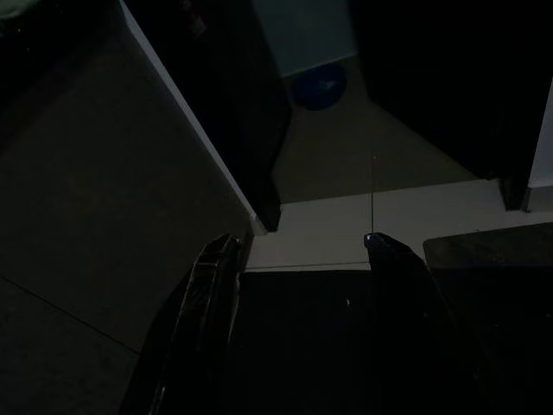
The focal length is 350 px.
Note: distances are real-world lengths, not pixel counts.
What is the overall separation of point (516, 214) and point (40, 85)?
105.2 cm

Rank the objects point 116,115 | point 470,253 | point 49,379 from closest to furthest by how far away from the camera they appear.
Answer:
point 49,379 → point 116,115 → point 470,253

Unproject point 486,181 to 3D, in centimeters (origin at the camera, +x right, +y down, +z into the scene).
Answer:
(58.2, -6.0, 96.4)

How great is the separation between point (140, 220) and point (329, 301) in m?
0.514

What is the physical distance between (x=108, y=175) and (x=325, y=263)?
610 millimetres

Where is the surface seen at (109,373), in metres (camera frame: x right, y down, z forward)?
(-0.290, 0.293, 0.599)

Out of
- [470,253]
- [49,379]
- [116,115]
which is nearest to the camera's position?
[49,379]

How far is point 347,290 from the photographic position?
36.02 inches

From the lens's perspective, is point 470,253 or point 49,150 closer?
point 49,150

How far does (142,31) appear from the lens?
0.714 m

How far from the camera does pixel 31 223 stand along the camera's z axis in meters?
0.505

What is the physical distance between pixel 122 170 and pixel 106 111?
0.112 m

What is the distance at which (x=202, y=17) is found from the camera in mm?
990

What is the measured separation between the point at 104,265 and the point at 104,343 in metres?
0.133

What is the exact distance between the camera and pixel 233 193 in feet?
3.367

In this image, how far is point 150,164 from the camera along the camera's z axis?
2.428 feet

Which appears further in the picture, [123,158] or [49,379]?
[123,158]

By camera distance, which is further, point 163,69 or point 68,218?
point 163,69

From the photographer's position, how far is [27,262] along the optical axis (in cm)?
49.6

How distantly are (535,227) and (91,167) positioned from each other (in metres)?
0.990

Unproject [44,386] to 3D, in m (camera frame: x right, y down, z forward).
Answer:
(-0.336, 0.265, 0.502)

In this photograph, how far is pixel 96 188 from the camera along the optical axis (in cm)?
61.0

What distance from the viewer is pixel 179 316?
0.228 ft
